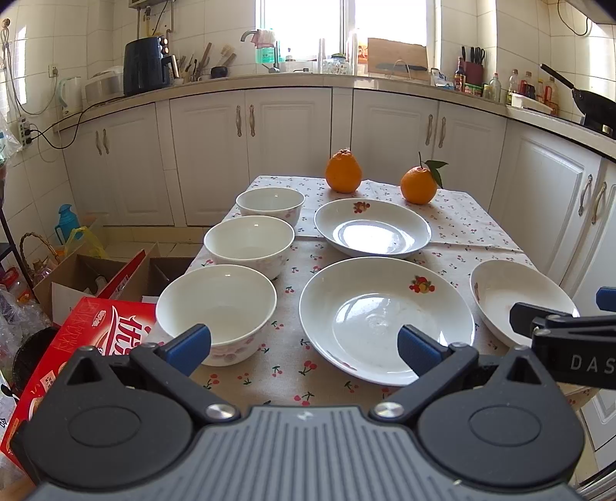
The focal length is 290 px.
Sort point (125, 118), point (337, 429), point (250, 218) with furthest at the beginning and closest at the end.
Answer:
point (125, 118) > point (250, 218) > point (337, 429)

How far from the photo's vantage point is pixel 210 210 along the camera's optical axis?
4.575 feet

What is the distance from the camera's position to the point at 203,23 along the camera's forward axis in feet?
3.973

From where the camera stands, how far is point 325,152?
119.4 cm

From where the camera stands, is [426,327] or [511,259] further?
[511,259]

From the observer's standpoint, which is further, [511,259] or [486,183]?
[486,183]

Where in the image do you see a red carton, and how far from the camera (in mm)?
(89, 335), 424 mm

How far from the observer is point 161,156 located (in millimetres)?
1234

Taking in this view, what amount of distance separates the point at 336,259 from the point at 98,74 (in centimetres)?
169.7

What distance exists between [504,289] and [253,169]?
1158 mm

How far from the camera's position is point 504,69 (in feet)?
3.284

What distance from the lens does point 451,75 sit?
4.197 feet

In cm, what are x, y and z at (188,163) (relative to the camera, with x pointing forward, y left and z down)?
(125.5, 56.3, -46.0)

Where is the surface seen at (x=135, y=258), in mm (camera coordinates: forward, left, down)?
(751, 506, -4)

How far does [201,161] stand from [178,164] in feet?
0.420

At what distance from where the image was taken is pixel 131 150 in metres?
1.215

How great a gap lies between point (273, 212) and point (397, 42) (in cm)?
154.9

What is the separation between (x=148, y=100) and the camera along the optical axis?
104.7 cm
